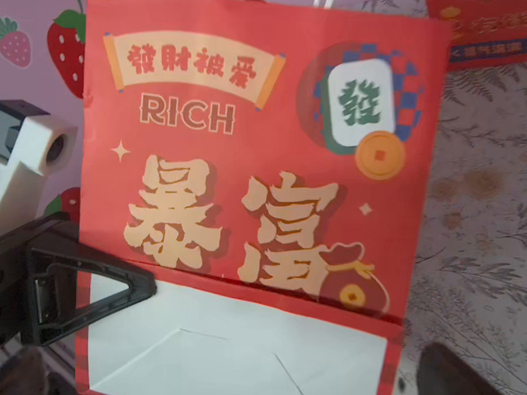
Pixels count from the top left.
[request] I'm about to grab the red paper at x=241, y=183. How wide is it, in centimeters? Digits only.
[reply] 20.3
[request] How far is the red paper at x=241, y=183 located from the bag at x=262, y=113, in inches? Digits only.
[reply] 1.6
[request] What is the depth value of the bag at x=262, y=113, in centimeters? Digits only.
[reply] 21.6
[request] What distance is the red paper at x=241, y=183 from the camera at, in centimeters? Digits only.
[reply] 22.7
